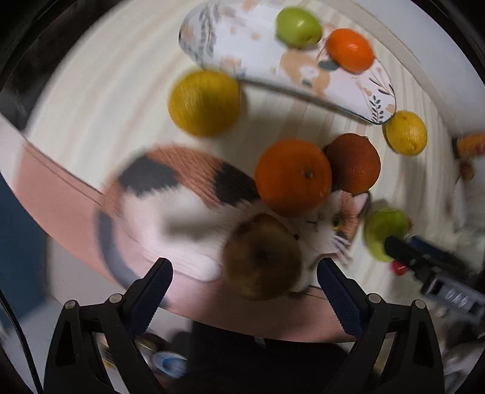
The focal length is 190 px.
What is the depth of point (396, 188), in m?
0.190
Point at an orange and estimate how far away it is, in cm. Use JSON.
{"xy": [293, 173], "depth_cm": 12.0}
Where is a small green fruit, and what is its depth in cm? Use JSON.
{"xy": [382, 223], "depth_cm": 15.7}
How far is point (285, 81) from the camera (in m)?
0.155
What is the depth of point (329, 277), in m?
0.090
